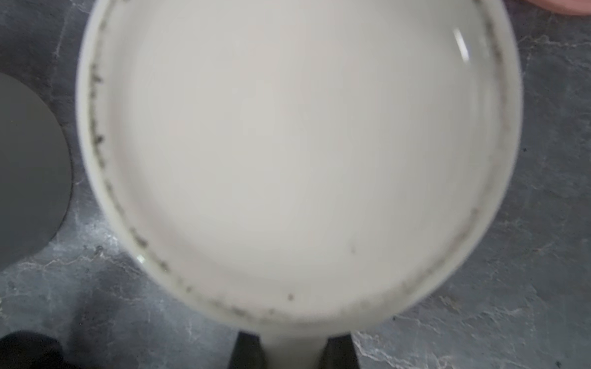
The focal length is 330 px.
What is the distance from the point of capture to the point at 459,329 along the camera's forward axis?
0.151m

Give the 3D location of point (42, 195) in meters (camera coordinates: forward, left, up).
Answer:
(0.128, 0.096, -0.003)

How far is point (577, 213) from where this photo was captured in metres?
0.140

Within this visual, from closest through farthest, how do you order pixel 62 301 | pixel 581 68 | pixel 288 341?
pixel 288 341 < pixel 581 68 < pixel 62 301

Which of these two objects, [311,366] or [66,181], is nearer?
[311,366]

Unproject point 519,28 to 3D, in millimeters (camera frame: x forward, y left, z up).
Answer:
(126, -88, 58)

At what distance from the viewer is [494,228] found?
142mm

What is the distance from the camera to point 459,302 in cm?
14.9

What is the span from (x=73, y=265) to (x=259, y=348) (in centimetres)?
11.3

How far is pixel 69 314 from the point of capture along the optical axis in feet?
0.509

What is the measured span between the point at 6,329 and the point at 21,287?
2.0 cm

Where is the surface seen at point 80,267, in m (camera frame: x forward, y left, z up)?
(0.151, 0.093, -0.033)

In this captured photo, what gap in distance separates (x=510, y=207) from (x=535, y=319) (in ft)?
0.152

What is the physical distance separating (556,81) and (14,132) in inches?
8.07

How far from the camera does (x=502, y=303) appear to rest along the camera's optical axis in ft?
0.487

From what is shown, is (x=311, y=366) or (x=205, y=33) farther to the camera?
(x=311, y=366)

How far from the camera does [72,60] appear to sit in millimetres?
132

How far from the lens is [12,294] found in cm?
15.4

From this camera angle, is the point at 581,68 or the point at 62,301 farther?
the point at 62,301

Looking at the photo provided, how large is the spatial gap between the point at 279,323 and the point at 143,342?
11.3cm

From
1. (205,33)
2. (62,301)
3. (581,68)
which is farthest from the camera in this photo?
(62,301)

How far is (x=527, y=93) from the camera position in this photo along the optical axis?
0.131m

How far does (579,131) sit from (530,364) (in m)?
0.094
